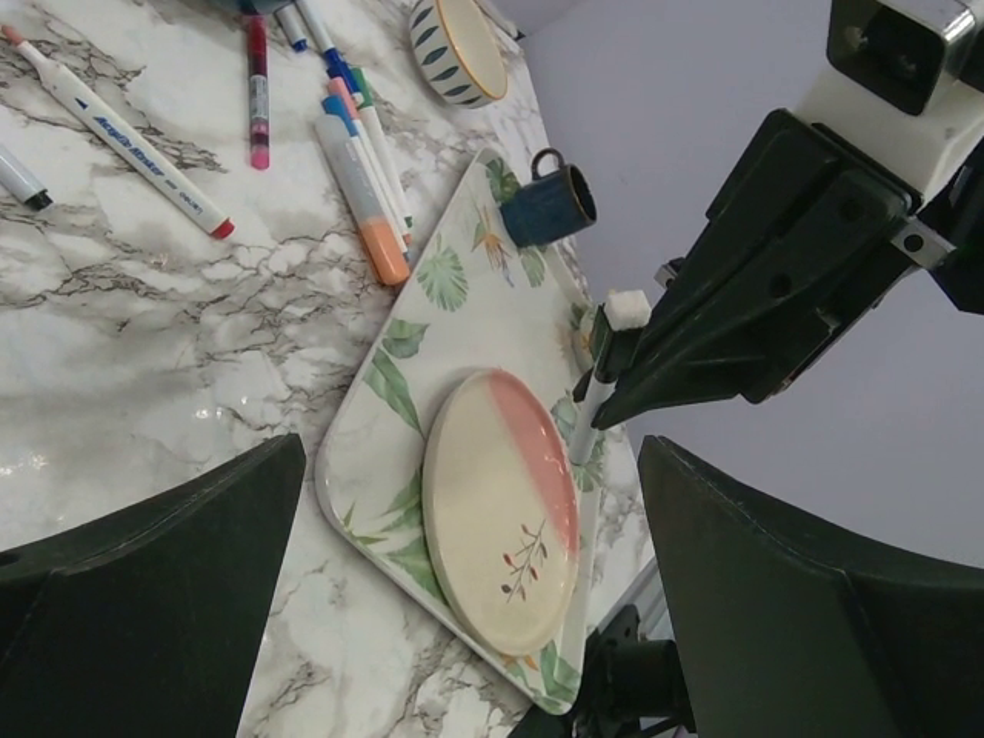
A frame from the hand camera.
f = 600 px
Input: How wide is the dark mug at (x=551, y=208), so I know how far to open the claw? Report lengths in inches. Reply in plain English.
Output: Width-wise, the dark mug at (x=551, y=208) comes in at 3.7 inches.
Input: Checking: how far is the striped bowl from my camera right now? Report lengths in inches. Reply in plain English.
Output: The depth of the striped bowl is 19.8 inches.
Input: Estimate the distance from the camera to the leaf-print tray. Report lengths in inches. Reply in plain English.
Output: Seen from the camera, the leaf-print tray lies at a depth of 20.4 inches.
